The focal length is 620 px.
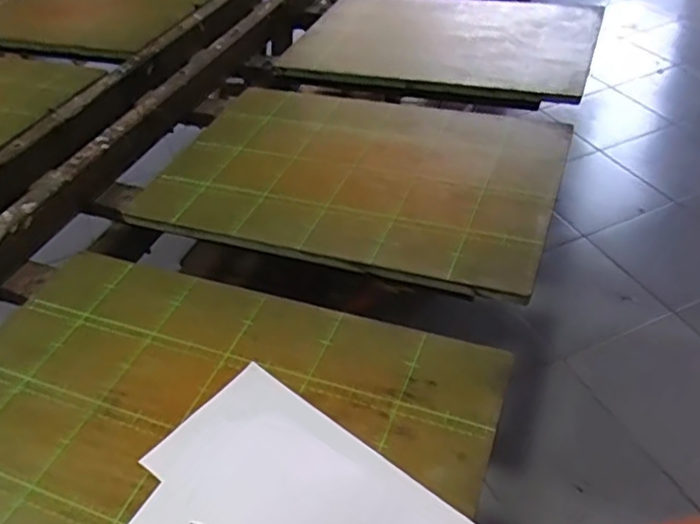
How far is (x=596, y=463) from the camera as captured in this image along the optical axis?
1.531 metres

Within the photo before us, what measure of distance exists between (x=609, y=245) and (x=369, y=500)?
1.751 meters

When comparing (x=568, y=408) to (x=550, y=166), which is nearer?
(x=550, y=166)

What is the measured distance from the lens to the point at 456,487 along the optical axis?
55.9 cm

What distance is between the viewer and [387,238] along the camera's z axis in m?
0.808

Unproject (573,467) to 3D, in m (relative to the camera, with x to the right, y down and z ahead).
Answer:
(0.546, 0.502, 1.510)

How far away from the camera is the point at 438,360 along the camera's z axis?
658 millimetres

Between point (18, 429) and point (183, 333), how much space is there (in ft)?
0.629

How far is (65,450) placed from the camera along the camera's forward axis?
616 mm

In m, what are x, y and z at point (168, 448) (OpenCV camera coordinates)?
(-0.177, 0.183, 0.605)

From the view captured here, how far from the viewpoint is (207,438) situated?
609mm

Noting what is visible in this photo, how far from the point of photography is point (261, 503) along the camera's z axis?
22.31 inches

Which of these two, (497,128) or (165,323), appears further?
(497,128)

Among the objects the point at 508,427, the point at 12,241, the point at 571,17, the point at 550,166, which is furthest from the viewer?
the point at 508,427

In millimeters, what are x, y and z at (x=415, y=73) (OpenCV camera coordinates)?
(134, -386, 1268)

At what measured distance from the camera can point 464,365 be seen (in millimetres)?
650

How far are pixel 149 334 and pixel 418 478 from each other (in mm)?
353

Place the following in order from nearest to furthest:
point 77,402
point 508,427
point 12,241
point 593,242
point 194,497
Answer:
point 194,497 < point 77,402 < point 12,241 < point 508,427 < point 593,242

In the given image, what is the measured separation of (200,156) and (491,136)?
45.5 centimetres

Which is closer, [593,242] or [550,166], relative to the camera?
[550,166]

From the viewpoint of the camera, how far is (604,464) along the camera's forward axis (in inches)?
60.09

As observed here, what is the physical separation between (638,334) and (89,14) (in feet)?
5.603

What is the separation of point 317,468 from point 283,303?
0.715 ft
